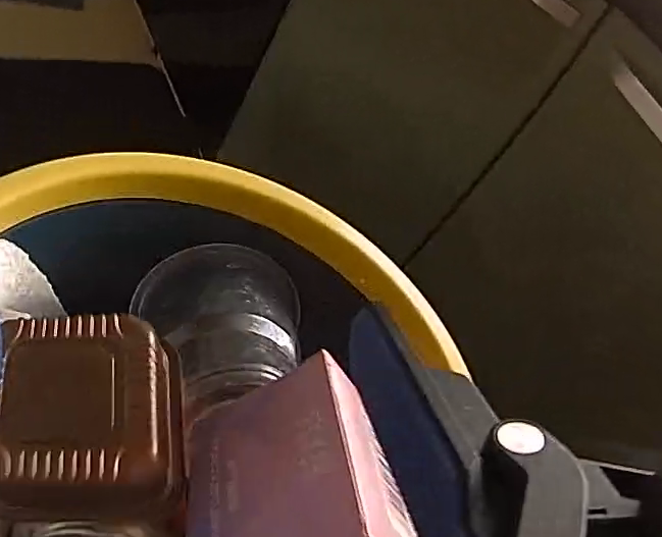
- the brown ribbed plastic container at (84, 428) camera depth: 17 centimetres.
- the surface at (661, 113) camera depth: 43 centimetres.
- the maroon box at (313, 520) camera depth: 15 centimetres.
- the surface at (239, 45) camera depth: 96 centimetres.
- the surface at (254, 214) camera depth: 27 centimetres.
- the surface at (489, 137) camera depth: 60 centimetres.
